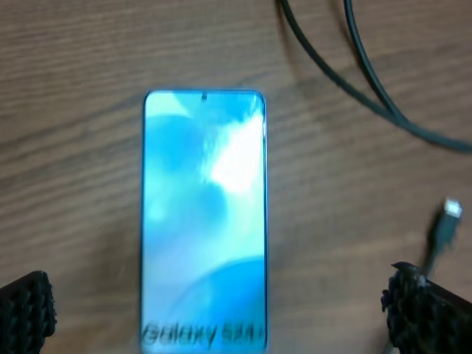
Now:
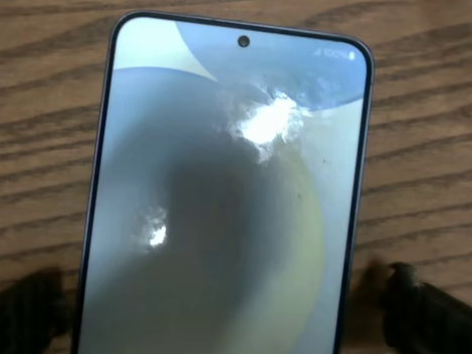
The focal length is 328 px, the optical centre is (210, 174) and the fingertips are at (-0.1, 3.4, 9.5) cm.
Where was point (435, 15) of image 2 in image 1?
[299, 74]
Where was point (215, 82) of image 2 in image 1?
[193, 119]
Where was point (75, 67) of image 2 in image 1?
[127, 118]
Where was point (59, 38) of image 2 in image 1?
[118, 104]
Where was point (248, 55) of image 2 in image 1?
[207, 104]
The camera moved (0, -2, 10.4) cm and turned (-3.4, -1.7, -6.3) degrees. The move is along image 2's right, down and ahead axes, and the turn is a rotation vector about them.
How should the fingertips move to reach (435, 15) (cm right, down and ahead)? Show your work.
Match in image 1: (299, 74)
Lens distortion: small
Corrected for the turn = (299, 74) rotated by (3.4, 1.7, 6.3) degrees = (323, 63)
Disparity in x = 323 - 435 = -112 px
Pixels from centre = 323 - 210 = 113 px
Depth = (focal length * move right - pixels from centre * move ahead) / disparity = (328 * 0 - 113 * 10.4) / (-112) = (0 - 1175.2) / (-112) = -1175.2 / (-112) = 10.5 cm
Right of the camera = (x - centre x) * depth / focal length = (435 - 210) * 10.5 / 328 = 7.2 cm
Down from the camera = (y - centre y) * depth / focal length = (15 - 174) * 10.5 / 328 = -5.1 cm
From the fingertips = (right, down, depth) - fingertips = (7.2, -5.1, 10.5) - (-0.1, 3.4, 9.5) = (7.3, -8.5, 1.0) cm
Between the fingers? no
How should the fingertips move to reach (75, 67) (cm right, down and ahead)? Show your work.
Match in image 1: (127, 118)
Lens distortion: small
Corrected for the turn = (127, 118) rotated by (3.4, 1.7, 6.3) degrees = (144, 90)
Disparity in x = 144 - 75 = 69 px
Pixels from centre = 144 - 210 = -66 px
Depth = (focal length * move right - pixels from centre * move ahead) / disparity = (328 * 0 - (-66) * 10.4) / 69 = (0 - (-686.4)) / 69 = 686.4 / 69 = 9.9 cm
Right of the camera = (x - centre x) * depth / focal length = (75 - 210) * 9.9 / 328 = -4.1 cm
Down from the camera = (y - centre y) * depth / focal length = (67 - 174) * 9.9 / 328 = -3.2 cm
From the fingertips = (right, down, depth) - fingertips = (-4.1, -3.2, 9.9) - (-0.1, 3.4, 9.5) = (-4.0, -6.6, 0.4) cm
Between the fingers? no
